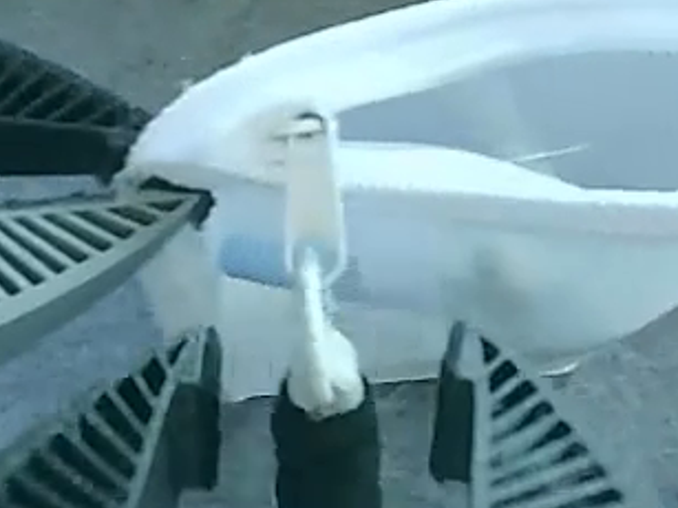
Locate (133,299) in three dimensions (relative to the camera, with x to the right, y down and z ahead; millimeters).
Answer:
(-75, 16, 361)

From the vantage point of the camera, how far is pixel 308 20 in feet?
1.650

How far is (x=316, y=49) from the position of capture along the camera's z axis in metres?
0.151

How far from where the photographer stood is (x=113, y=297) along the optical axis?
362mm

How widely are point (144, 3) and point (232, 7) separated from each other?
47 mm

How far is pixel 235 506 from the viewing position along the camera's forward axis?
304 mm

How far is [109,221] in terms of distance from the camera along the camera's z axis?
163 mm

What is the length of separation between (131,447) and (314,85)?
68 mm

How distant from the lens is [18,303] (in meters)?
0.148

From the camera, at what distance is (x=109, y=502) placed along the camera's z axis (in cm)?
9.6

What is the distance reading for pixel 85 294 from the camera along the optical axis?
15.7 centimetres

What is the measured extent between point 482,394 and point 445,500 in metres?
0.204

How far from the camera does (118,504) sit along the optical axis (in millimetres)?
96

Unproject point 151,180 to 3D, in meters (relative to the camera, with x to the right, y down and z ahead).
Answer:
(-0.032, -0.013, 0.169)

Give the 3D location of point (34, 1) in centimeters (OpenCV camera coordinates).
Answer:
(-16.1, -13.3, 51.2)

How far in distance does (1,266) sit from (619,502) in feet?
0.316
